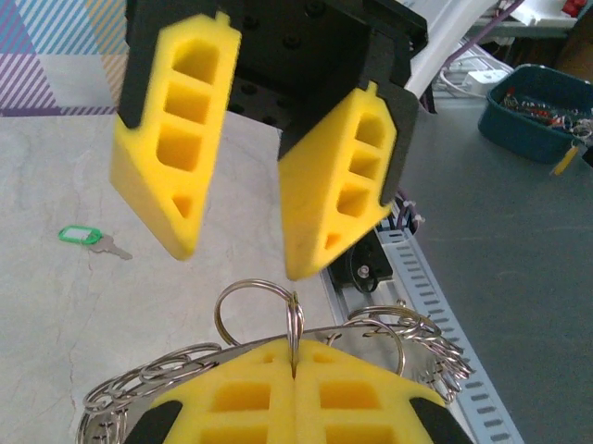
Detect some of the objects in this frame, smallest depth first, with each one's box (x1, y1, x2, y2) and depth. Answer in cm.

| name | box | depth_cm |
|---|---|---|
| dark green plastic bin | [478, 65, 593, 164] | 57.3 |
| white power strip | [463, 69, 508, 95] | 73.6 |

